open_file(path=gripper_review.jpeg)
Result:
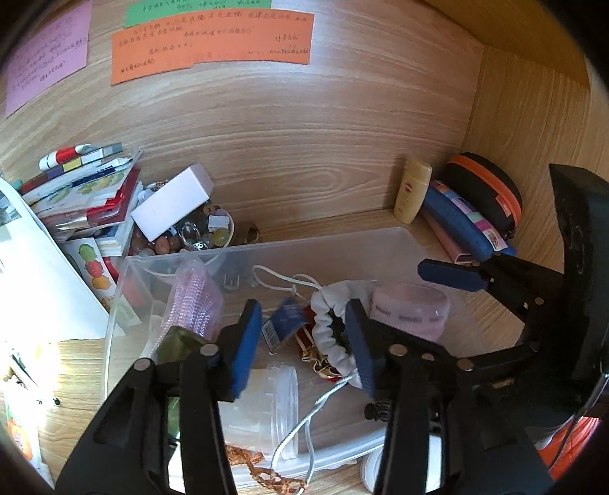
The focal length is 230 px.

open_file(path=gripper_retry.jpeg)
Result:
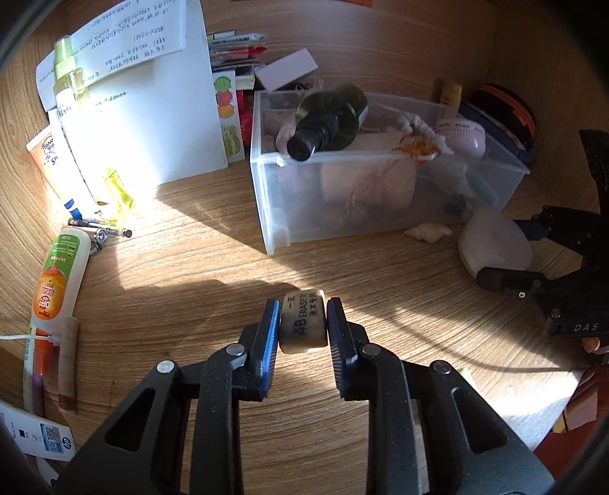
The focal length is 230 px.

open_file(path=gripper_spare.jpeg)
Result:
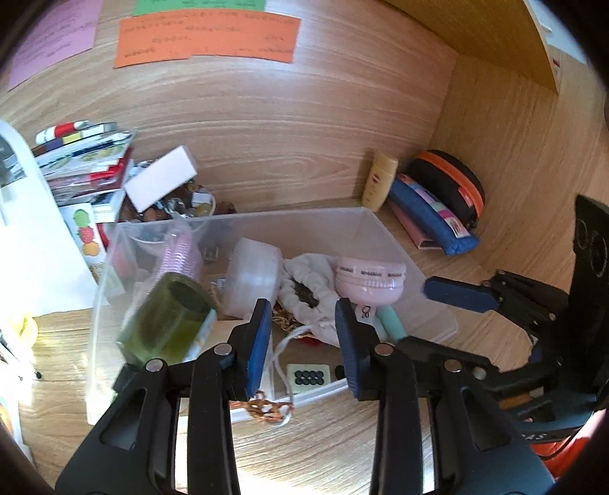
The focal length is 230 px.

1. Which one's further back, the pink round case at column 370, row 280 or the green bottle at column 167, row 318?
pink round case
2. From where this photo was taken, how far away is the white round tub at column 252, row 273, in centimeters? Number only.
15.9
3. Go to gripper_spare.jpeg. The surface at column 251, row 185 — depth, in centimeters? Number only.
31.6
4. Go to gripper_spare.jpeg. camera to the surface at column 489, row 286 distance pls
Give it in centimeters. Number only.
12.8
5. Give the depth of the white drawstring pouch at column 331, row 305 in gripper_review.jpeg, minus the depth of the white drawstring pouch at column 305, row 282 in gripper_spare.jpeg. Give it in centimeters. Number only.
-2.8
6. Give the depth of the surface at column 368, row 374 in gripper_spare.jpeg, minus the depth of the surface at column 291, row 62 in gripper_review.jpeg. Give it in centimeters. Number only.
-11.6
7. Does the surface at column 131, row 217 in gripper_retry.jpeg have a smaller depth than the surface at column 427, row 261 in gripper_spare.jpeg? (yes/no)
Yes.
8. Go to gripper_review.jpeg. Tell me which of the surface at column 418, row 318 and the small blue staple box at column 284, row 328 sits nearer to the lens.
surface at column 418, row 318
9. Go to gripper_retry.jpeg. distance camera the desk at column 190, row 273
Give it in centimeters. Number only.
16.0
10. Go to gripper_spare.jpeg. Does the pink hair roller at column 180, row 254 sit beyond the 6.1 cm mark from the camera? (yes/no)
Yes.
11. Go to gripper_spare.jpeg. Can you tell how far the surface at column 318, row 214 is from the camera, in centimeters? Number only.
23.0
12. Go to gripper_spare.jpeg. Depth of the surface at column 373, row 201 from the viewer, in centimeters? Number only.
38.6
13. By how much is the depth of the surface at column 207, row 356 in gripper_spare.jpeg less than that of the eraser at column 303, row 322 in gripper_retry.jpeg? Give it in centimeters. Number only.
3.8
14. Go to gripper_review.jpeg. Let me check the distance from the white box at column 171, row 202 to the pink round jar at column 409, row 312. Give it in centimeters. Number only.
20.4
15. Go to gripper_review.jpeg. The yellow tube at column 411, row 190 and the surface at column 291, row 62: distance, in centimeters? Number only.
24.4
